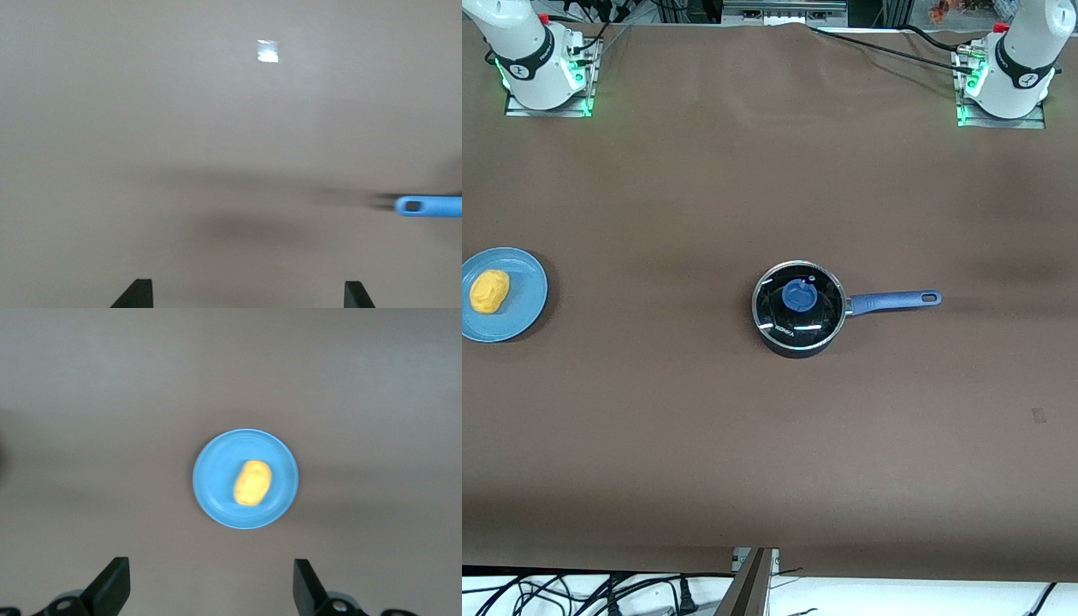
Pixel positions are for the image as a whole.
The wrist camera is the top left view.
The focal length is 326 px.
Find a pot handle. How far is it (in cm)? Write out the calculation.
Pixel: (443, 204)
Endpoints: (450, 196), (450, 217)
Apparent size = 217 − 196 = 21 px
Actual size ≈ 2.9 cm
Depth = focal length × actual size / apparent size = 326 × 2.9 / 21 = 45.0 cm
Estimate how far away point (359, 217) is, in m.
0.545
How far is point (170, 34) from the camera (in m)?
0.488
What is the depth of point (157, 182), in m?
0.527
